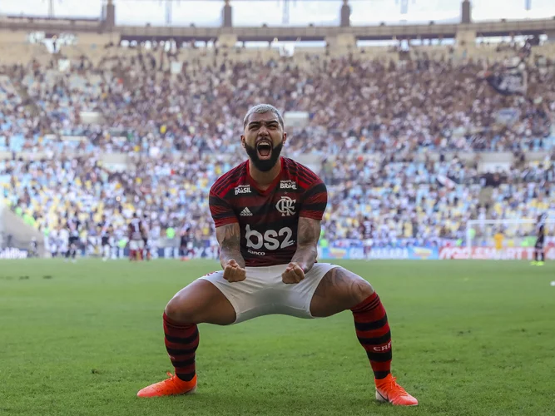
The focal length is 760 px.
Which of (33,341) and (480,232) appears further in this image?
(480,232)

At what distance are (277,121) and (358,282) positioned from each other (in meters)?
1.32

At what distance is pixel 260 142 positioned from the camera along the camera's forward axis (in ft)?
18.2

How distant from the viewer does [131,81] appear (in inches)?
2097

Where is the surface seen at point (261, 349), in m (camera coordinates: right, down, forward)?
(-0.18, 1.57, 8.47)

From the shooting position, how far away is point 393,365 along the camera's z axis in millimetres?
7281

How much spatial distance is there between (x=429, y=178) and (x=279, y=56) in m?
18.0

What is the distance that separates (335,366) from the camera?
7.27 meters

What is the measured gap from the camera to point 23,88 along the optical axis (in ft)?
169

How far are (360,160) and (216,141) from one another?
29.7 ft

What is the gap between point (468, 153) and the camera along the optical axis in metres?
46.5

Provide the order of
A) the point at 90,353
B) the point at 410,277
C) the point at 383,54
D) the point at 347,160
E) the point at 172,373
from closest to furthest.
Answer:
the point at 172,373
the point at 90,353
the point at 410,277
the point at 347,160
the point at 383,54

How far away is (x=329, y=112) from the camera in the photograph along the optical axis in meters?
51.0

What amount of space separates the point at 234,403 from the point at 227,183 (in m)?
1.62

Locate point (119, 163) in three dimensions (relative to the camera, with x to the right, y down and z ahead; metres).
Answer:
(-9.61, -2.71, 46.40)

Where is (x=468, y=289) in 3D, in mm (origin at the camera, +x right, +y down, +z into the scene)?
(4344, 1860, 17391)

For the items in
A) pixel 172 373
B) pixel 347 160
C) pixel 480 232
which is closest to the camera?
pixel 172 373

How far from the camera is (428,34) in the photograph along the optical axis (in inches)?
2304

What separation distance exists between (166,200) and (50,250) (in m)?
7.01

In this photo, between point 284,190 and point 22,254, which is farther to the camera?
point 22,254

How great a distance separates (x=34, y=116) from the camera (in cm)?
4939

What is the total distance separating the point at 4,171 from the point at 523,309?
3723 centimetres

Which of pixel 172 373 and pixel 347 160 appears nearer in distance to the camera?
pixel 172 373
